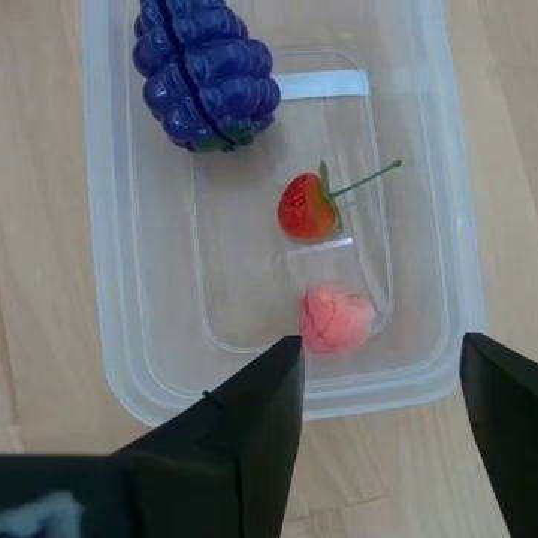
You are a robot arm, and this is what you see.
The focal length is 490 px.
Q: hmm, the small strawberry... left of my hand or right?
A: left
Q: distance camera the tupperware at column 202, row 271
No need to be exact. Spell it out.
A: twenty centimetres
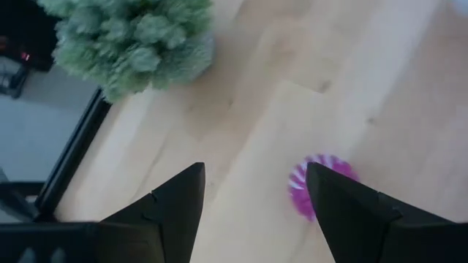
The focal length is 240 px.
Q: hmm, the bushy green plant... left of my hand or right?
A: left
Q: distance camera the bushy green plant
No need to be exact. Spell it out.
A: eighteen centimetres
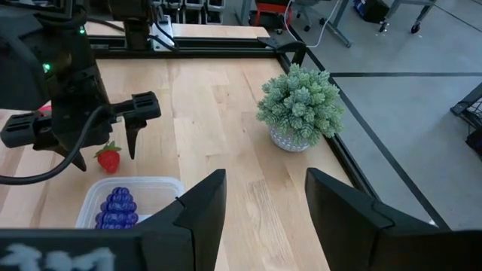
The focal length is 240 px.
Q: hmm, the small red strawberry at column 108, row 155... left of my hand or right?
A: left
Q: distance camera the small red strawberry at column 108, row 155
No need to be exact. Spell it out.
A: thirty-seven centimetres
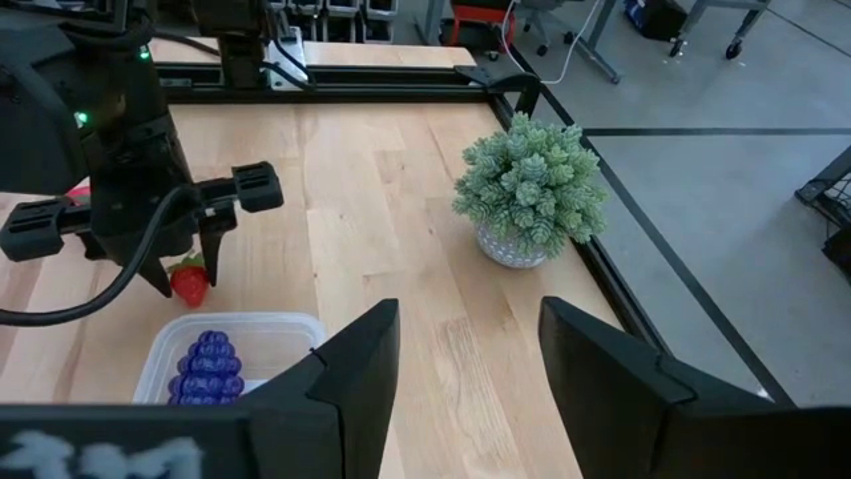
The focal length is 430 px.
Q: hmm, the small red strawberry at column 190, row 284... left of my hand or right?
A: left
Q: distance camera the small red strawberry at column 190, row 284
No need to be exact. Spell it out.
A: thirty-seven centimetres
